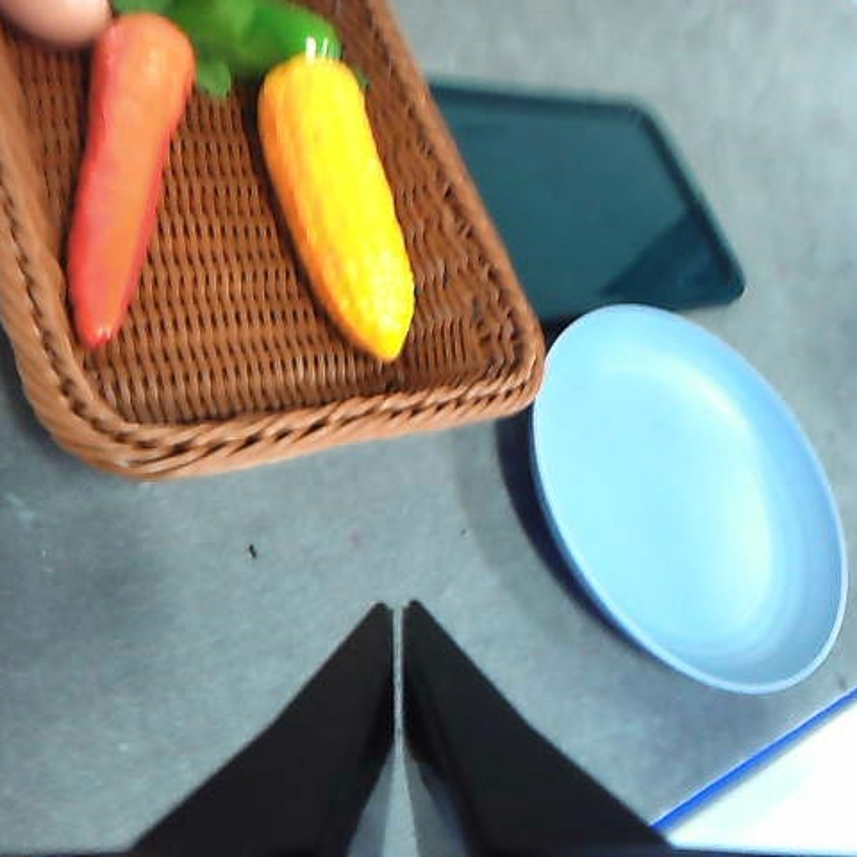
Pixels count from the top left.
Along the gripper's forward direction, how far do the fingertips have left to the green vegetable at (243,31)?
Approx. 29.4 centimetres.
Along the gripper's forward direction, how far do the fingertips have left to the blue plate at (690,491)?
Approx. 29.4 centimetres.
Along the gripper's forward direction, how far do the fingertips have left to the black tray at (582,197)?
Approx. 41.4 centimetres.
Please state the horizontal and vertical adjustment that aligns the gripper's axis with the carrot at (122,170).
Aligning the claw with the carrot at (122,170) in the tool frame takes 10.3 centimetres to the left and 5.5 centimetres up.
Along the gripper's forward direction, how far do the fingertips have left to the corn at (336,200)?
Approx. 23.9 centimetres.
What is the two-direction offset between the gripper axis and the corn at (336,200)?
In gripper coordinates, pointing the fingers straight at the corn at (336,200) calls for a shift of 2.7 centimetres to the left and 4.2 centimetres up.
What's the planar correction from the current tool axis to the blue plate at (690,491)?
To center the blue plate at (690,491) on the tool axis, the gripper moves 15.6 centimetres to the right and 11.4 centimetres down.
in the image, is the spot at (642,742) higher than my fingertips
No.
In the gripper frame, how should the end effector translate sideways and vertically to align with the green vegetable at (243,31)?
It's 7.0 centimetres to the left and 11.0 centimetres up in the gripper's frame.
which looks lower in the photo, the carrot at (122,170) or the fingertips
The fingertips are lower in the photo.
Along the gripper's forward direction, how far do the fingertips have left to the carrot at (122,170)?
Approx. 20.9 centimetres.
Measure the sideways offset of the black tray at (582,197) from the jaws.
Best guess: 11.2 centimetres to the right.
